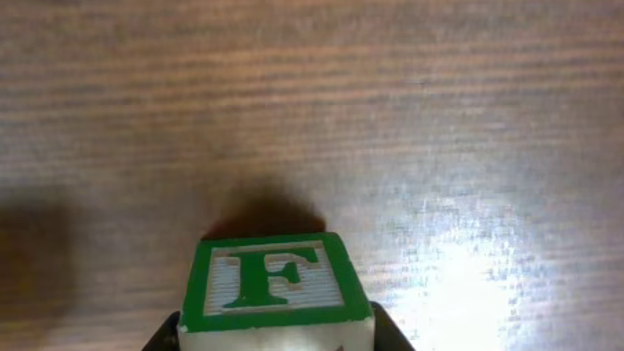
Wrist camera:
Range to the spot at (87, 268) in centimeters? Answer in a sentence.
It's about 9 cm away.
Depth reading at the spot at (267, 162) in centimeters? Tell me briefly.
9 cm from the camera.
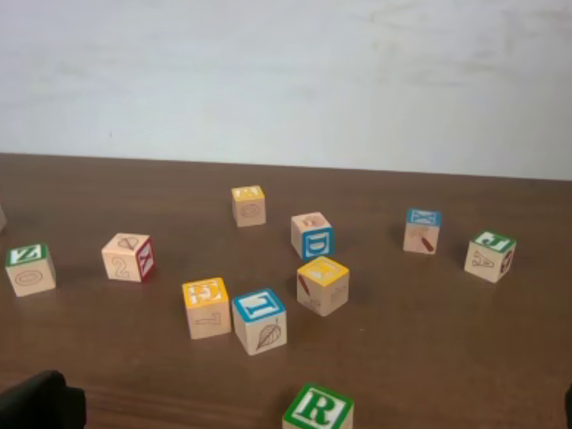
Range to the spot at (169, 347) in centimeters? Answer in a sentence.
It's about 35 cm away.
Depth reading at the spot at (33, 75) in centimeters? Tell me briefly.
63 cm from the camera.
